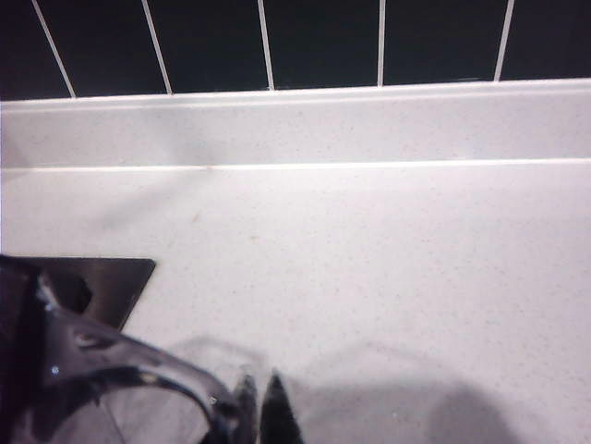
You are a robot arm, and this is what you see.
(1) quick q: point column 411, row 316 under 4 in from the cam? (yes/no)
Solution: No
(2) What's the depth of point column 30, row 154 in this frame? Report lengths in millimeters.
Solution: It's 347 mm away.
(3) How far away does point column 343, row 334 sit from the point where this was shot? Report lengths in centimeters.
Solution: The depth is 20.0 cm.
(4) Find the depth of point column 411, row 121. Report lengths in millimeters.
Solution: Approximately 295 mm.
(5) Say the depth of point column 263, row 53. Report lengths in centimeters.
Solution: 29.1 cm.
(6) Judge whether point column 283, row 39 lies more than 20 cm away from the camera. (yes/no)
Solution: Yes
